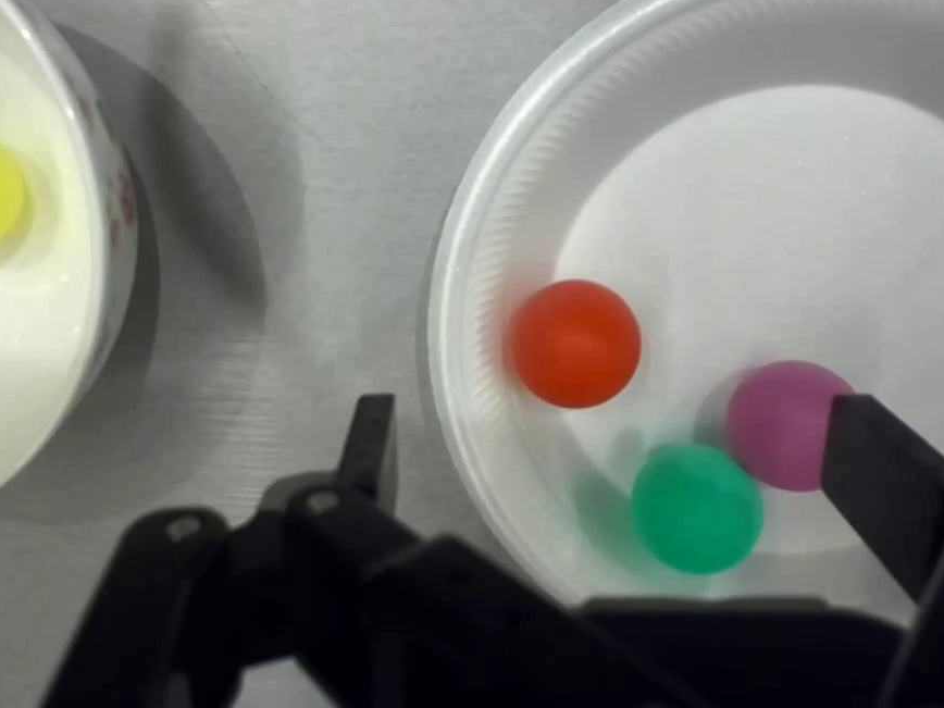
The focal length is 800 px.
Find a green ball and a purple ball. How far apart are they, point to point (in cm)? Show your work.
Green ball: pixel (697, 510), depth ≈ 23.3 cm
Purple ball: pixel (782, 425), depth ≈ 22.9 cm
Gap across the image ≈ 3.4 cm
Depth gap = 23.3 - 22.9 = 0.4 cm
Total distance = √(gap across the image² + depth gap²) = √(3.4² + 0.4²) = 3.4 cm
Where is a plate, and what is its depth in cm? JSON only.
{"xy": [808, 174], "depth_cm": 24.9}
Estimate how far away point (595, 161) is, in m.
0.254
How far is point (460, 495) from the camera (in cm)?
29.1
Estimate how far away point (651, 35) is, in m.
0.223
